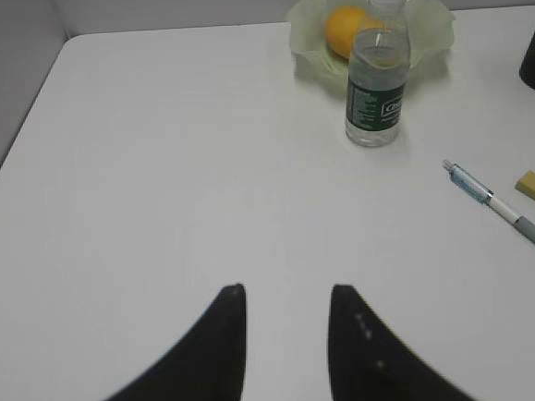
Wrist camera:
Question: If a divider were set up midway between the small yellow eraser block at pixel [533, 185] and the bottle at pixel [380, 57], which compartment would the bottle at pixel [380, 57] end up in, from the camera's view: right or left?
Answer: left

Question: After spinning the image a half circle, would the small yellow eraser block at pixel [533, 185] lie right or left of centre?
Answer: left

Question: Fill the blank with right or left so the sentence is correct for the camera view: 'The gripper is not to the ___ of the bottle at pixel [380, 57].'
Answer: right

